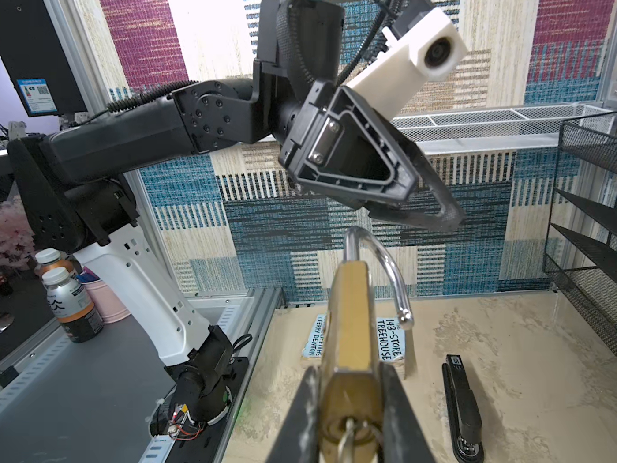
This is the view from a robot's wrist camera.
Let me know the depth of the key at pixel (346, 448). Answer in cm. Use a full sentence. -> Seen from the camera, the key at pixel (346, 448) lies at a depth of 6.8 cm.
Find out if the brass padlock at pixel (349, 318) is farther than 10 cm from the camera
Answer yes or no. -> No
How much depth separates the point at (442, 351) from the point at (525, 264)? Answer in cm. Use a full sentence. -> The front-to-back separation from the point at (442, 351) back to the point at (525, 264) is 12.3 cm.
dist the point at (81, 400) to the key at pixel (346, 448)? Answer in cm. Use a full sentence. -> The distance separating the point at (81, 400) and the key at pixel (346, 448) is roughly 75.4 cm.
How far off is the point at (417, 242) from whoever took this picture? Answer in cm. Use a full sentence. -> In this image, the depth of the point at (417, 242) is roughly 70.9 cm.
What's the camera's distance to the point at (380, 403)? Answer in cm. Use a full sentence. -> The camera sees the point at (380, 403) at a depth of 7.2 cm.
Tell me the distance between the point at (380, 403) and the brass padlock at pixel (349, 318). Answer in cm. Use a full sentence. -> The Euclidean distance from the point at (380, 403) to the brass padlock at pixel (349, 318) measures 2.0 cm.
